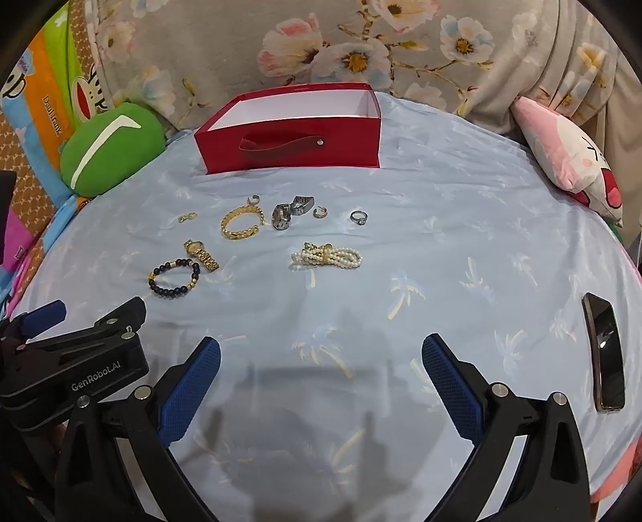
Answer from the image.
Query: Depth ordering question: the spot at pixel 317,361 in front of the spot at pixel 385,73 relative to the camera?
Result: Yes.
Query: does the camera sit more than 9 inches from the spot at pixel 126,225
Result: Yes.
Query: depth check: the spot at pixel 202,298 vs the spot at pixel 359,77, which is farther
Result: The spot at pixel 359,77.
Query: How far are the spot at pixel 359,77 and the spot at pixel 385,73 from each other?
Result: 3.0 inches.
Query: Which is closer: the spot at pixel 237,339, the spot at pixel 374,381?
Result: The spot at pixel 374,381.
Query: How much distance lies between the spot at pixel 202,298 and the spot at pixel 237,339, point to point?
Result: 2.5 inches.
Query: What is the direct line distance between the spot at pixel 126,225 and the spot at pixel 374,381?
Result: 17.8 inches.
